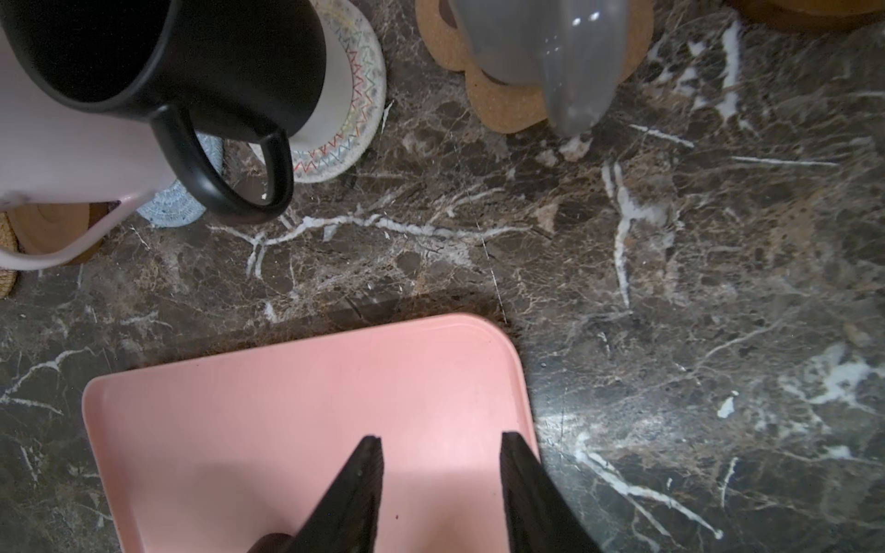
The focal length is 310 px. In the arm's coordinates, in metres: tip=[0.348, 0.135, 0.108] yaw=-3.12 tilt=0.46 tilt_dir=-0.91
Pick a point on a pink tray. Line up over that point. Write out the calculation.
Pink tray: at (222, 438)
Spot straight below the gripper: (484, 348)
Offset right in the picture ≈ -0.209 m
Offset up in the picture ≈ -0.088 m
Picture right, in the arm's axes = (cos(yaw), sin(yaw)) = (cos(-3.12), sin(-3.12)) = (-1.000, -0.022)
Picture up, in the arm's axes = (-sin(yaw), cos(yaw)) = (0.022, -1.000)
Move = offset right × picture right + offset up × picture up = -0.209 × (-1.000, -0.022) + (-0.088) × (0.022, -1.000) = (0.207, 0.093) m
Goal = tip + move = (0.348, 0.135) + (0.207, 0.093) = (0.555, 0.228) m
Distance to move = √(0.207² + 0.093²) = 0.227 m
Lined up to begin with (within 0.02 m)? 0.227 ≥ 0.02, so no
